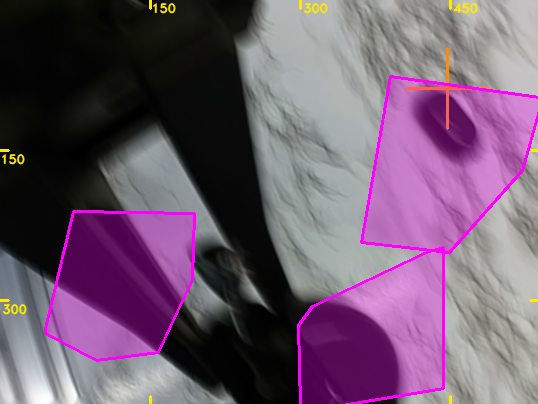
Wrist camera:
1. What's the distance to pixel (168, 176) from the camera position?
around 30.7 centimeters
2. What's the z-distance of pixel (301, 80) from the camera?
around 34.8 centimeters
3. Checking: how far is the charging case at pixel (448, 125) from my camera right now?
around 33.5 centimeters
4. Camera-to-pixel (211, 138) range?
around 8.8 centimeters
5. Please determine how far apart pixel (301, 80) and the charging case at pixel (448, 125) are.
around 12.8 centimeters
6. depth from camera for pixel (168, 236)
around 29.4 centimeters
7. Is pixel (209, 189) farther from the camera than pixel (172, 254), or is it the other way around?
pixel (172, 254)
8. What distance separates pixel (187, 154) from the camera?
around 8.7 centimeters
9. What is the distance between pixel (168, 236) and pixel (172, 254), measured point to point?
around 1.3 centimeters
